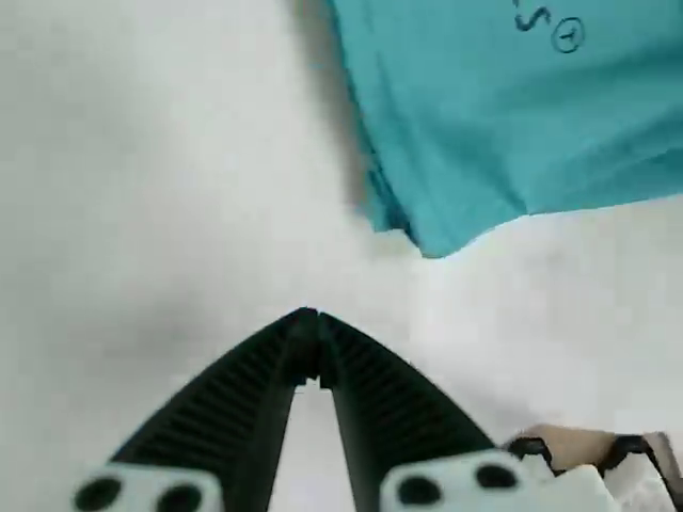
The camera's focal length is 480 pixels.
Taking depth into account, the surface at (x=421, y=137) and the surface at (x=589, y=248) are 9.4 cm apart.
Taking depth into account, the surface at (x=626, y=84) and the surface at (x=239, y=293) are 17.9 cm apart.
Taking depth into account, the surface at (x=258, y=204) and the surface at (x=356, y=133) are 5.1 cm apart.
